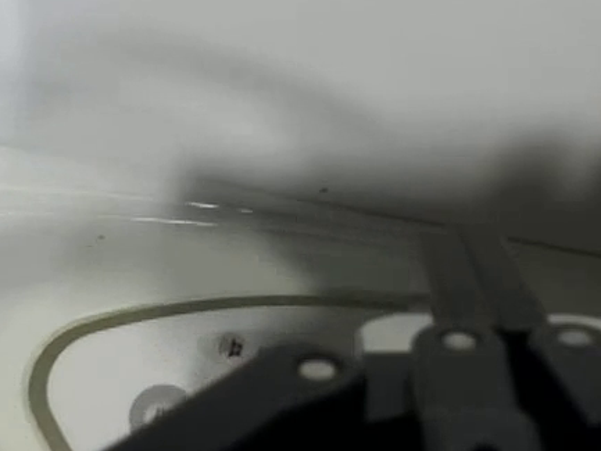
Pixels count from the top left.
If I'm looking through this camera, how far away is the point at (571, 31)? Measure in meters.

Roughly 0.279 m.

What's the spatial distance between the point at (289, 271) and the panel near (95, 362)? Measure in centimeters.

Best guess: 6.4 cm.

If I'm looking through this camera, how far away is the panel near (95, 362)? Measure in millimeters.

Estimated at 293 mm.

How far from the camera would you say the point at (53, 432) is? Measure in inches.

Roughly 11.1 in from the viewpoint.

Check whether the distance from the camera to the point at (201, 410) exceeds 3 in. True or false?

True

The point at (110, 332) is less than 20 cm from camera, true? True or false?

False

